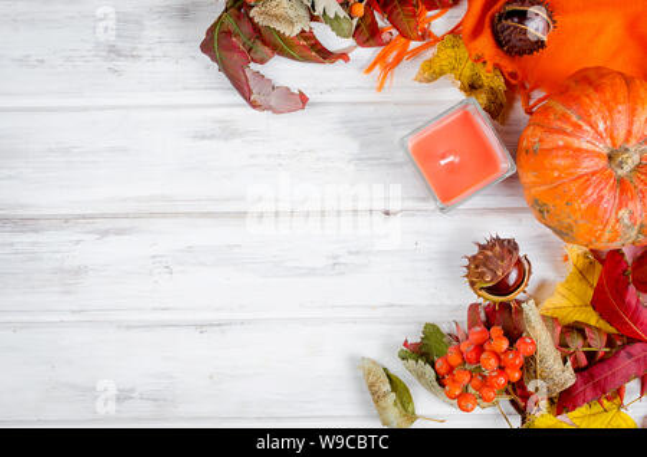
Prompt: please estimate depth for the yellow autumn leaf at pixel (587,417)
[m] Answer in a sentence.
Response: Along the camera's viewing axis, the yellow autumn leaf at pixel (587,417) is 0.769 metres out.

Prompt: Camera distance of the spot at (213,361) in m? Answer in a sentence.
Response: The z-distance from the camera to the spot at (213,361) is 0.795 metres.

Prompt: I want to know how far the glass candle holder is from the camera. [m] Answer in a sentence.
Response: The depth at the glass candle holder is 0.736 metres.

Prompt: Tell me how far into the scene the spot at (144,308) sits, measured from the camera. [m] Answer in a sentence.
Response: The camera sees the spot at (144,308) at a depth of 0.795 metres.

